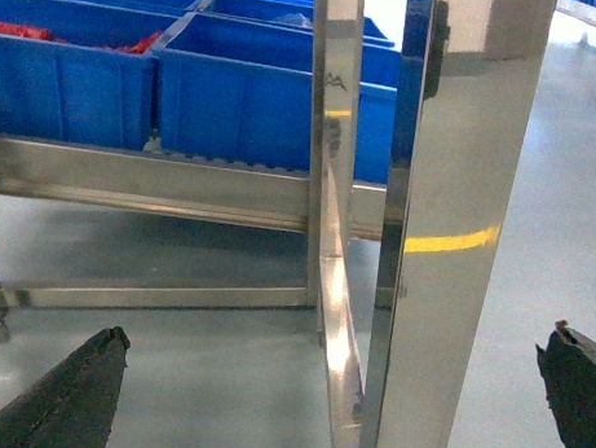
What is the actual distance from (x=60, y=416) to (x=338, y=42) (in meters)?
0.639

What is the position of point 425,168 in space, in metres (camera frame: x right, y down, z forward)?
(0.047, -0.020, 0.193)

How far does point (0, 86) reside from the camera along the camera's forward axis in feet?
2.690

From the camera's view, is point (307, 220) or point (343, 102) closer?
point (343, 102)

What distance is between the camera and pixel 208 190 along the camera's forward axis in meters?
0.875

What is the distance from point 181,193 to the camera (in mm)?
878

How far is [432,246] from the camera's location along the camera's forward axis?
8.25 inches

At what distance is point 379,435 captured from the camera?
10.70 inches

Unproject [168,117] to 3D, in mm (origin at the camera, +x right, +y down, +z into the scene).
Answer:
(-215, -177, 856)

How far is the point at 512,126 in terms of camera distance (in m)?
0.183

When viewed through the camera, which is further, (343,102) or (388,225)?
(343,102)

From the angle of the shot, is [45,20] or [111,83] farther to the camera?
[45,20]

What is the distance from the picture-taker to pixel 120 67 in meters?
0.805

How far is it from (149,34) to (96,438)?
1123 mm

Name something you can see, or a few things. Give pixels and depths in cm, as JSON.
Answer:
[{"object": "steel post", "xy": [457, 228], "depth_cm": 20.5}]

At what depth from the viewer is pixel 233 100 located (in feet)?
2.760

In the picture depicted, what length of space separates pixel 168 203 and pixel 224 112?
0.185 metres

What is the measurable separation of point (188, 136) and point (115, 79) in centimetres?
14.5
